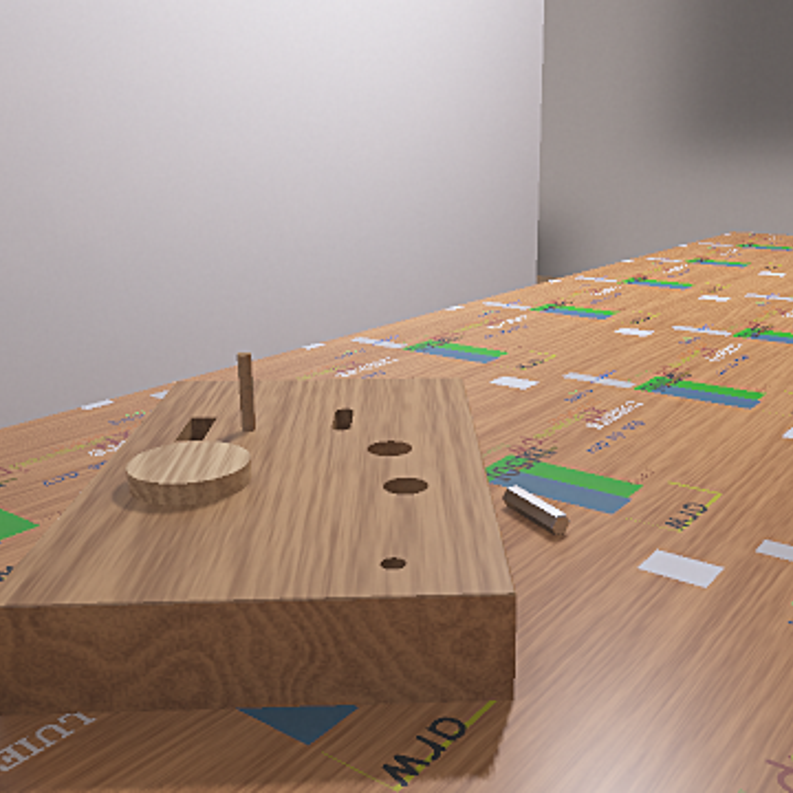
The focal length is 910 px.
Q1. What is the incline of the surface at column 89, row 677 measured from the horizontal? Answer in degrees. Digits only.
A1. 90

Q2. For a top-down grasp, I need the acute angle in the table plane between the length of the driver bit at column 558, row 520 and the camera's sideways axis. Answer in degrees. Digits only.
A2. 63

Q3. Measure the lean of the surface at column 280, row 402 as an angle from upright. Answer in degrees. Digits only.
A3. 90

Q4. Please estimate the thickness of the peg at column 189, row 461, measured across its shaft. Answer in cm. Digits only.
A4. 3.8

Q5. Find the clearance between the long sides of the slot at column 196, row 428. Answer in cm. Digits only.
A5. 1.0

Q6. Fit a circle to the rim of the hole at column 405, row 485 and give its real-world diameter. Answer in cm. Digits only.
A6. 1.4

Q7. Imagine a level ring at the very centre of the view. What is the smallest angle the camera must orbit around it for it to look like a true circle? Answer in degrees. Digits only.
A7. 74

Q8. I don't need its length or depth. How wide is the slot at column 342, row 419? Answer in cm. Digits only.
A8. 0.7

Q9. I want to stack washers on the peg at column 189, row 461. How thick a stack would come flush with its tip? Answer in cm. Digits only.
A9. 0.7

